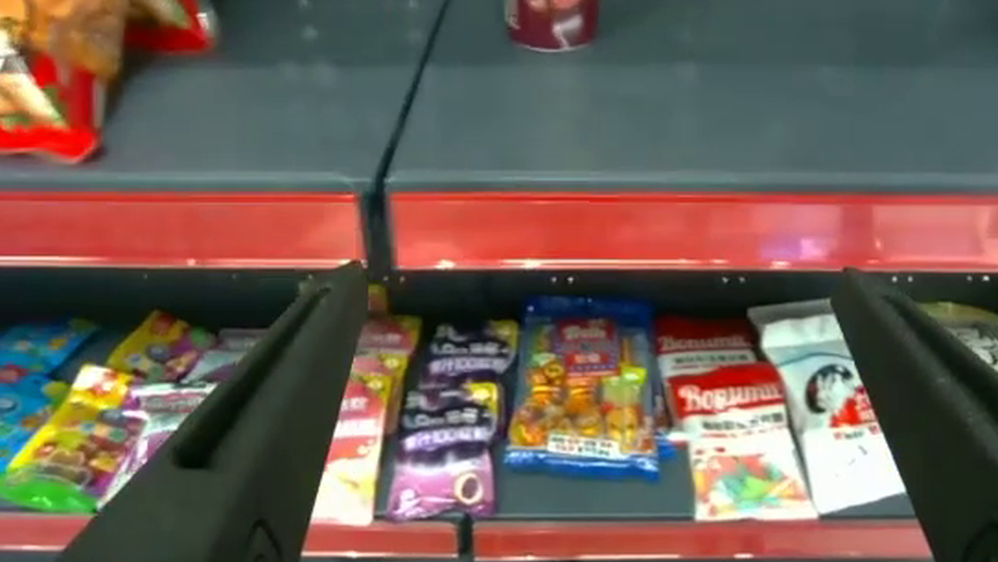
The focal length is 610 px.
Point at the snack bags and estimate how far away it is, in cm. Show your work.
Pixel: (579, 386)
Endpoints: (517, 384), (650, 387)
Size in the image = sqrt((650 - 517)^2 + (387 - 384)^2) = 133 px
Actual size ≈ 15.1 cm
Depth = focal length * actual size / size in the image = 610 * 15.1 / 133 = 69.3 cm
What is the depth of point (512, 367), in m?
0.721
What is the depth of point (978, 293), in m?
0.793
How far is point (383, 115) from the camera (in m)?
0.366
